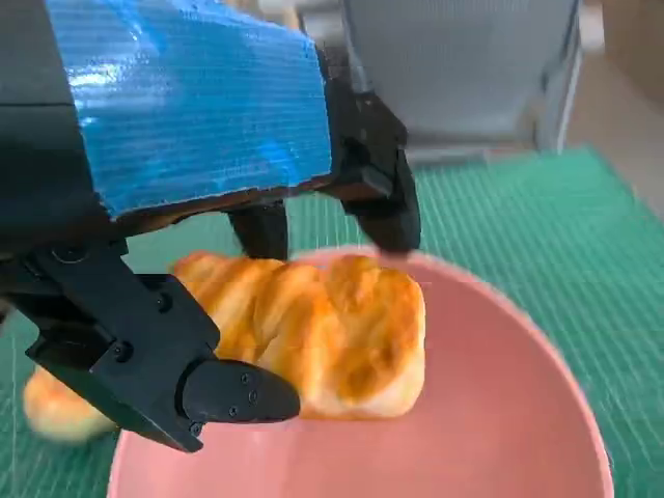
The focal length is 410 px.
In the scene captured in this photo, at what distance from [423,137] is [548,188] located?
2.369ft

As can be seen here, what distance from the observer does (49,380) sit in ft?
0.863

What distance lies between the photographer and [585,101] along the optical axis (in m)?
1.799

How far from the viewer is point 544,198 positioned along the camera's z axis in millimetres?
390

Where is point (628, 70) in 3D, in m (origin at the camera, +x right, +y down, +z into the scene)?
(1.428, -0.872, 1.934)

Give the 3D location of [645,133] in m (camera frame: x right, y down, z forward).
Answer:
(1.237, -0.464, 1.581)

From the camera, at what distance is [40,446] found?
279mm

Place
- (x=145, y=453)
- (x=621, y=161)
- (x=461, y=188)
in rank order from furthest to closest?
1. (x=621, y=161)
2. (x=461, y=188)
3. (x=145, y=453)

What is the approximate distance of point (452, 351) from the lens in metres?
0.231

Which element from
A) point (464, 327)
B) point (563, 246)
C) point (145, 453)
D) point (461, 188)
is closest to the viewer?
point (145, 453)

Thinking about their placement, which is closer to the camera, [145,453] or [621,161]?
[145,453]

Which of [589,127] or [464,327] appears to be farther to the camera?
[589,127]

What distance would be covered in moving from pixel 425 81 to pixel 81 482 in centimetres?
96.8

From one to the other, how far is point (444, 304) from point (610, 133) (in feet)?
5.950

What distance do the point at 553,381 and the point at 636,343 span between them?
0.145m

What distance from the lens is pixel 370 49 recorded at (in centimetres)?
91.2

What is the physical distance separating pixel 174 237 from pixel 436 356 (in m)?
0.303

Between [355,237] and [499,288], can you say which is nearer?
[499,288]

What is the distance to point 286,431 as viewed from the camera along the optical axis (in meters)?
0.252

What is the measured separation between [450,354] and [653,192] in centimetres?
153.6

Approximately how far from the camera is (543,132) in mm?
1012

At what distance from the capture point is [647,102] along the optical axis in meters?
1.724

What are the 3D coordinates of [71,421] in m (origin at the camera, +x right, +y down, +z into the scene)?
(-0.164, 0.108, 0.254)
